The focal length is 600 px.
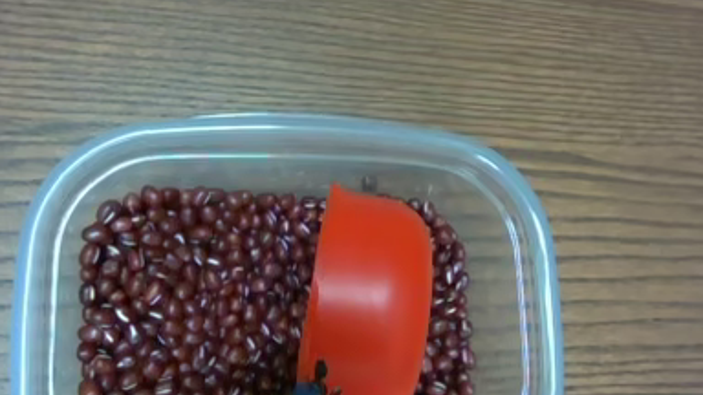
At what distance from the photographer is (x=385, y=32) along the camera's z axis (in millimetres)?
277

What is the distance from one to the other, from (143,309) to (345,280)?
0.241ft

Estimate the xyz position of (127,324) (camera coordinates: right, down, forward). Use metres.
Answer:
(-0.069, 0.039, 0.177)

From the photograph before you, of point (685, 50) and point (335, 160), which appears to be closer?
point (335, 160)

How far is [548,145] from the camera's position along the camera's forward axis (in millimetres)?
284

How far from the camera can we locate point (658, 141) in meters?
0.299

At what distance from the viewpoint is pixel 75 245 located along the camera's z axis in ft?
0.555

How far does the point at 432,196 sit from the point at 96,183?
113 mm

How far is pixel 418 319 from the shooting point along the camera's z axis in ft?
0.487

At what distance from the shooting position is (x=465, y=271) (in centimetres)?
22.3

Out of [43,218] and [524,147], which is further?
[524,147]

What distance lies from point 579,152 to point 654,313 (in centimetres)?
8.2

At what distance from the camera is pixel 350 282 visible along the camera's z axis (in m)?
0.145

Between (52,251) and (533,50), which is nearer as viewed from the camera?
(52,251)

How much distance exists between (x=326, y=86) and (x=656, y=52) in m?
0.172

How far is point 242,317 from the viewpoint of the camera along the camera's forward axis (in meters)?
0.193

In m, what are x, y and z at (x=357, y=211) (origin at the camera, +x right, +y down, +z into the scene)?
(0.001, 0.004, 0.157)
